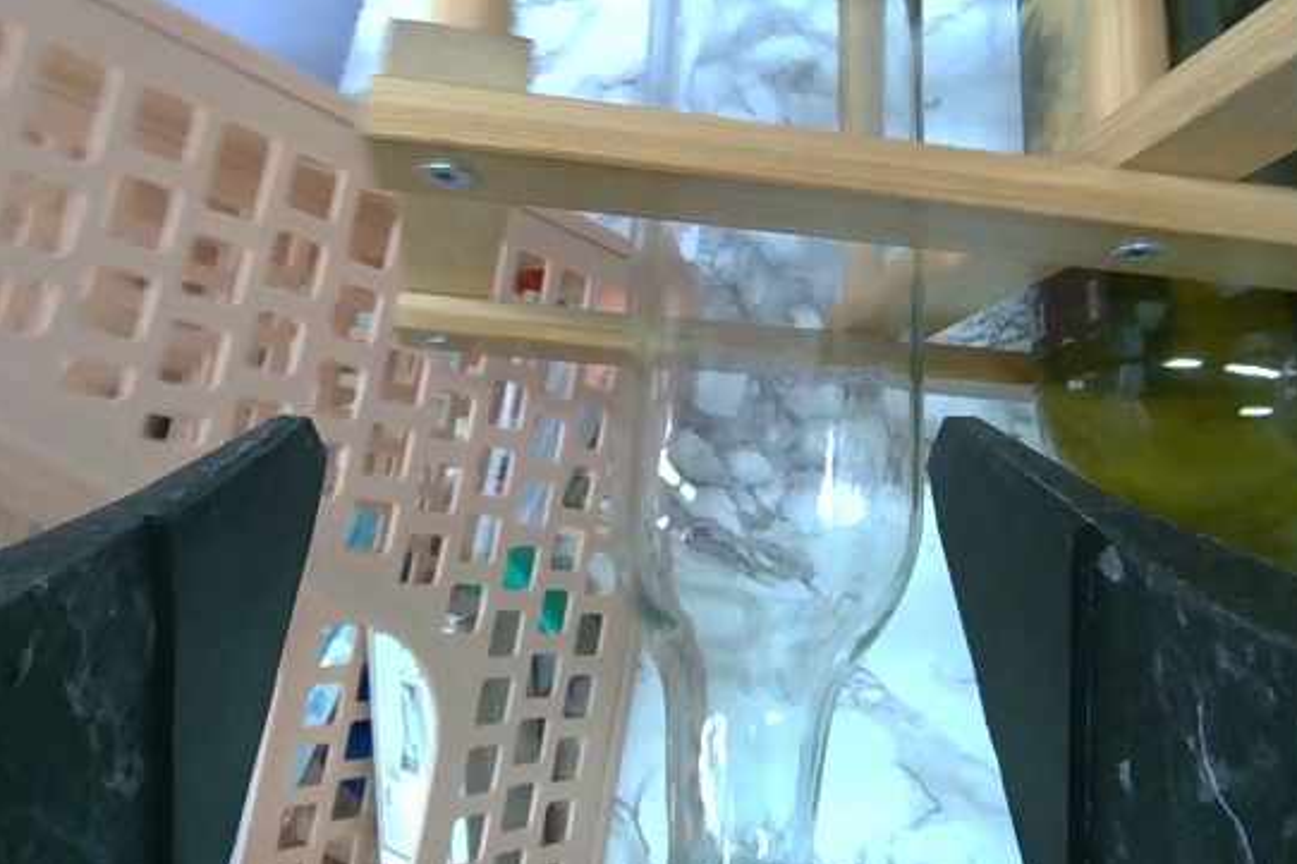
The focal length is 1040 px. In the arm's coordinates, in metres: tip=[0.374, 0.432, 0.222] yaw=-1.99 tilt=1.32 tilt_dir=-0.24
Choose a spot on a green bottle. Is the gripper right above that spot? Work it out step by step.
Green bottle: at (1226, 376)
Going straight down, the gripper lands at: (751, 485)
Offset right in the image: about 0.068 m
Offset up in the image: about 0.023 m
Image right, in the arm's axes = (cos(yaw), sin(yaw)) = (cos(-1.99), sin(-1.99)) = (-0.407, -0.913)
Image up, in the arm's axes = (-sin(yaw), cos(yaw)) = (0.913, -0.407)
Move = offset right * image right + offset up * image up = 0.068 * (-0.407, -0.913) + 0.023 * (0.913, -0.407) = (-0.007, -0.071) m
Goal = tip + move = (0.374, 0.432) + (-0.007, -0.071) = (0.367, 0.361) m
Length of the move = sqrt((-0.007)^2 + (-0.071)^2) = 0.071 m
Lined up (within 0.02 m)? 0.071 >= 0.02, so no
